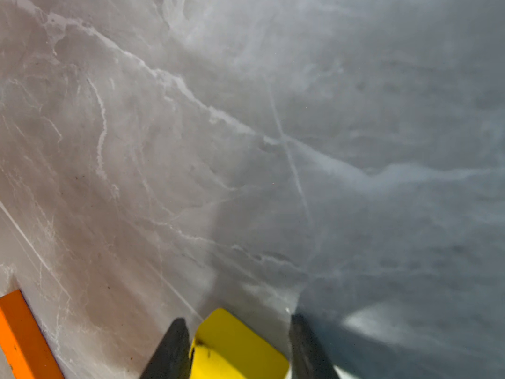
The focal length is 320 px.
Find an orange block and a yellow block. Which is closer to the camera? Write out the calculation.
Orange block: pixel (29, 357), depth ~ 19.5 cm
Yellow block: pixel (238, 370), depth ~ 9.4 cm
Compare the depths: 9.4 < 19.5
Closer to the camera: yellow block
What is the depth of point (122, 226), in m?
0.139
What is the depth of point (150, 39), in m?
0.112
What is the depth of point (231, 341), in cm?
10.2
